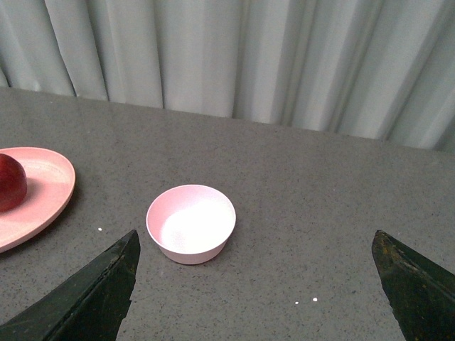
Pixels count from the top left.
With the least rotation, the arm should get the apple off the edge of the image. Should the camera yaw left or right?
Right.
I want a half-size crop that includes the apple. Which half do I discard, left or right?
Right.
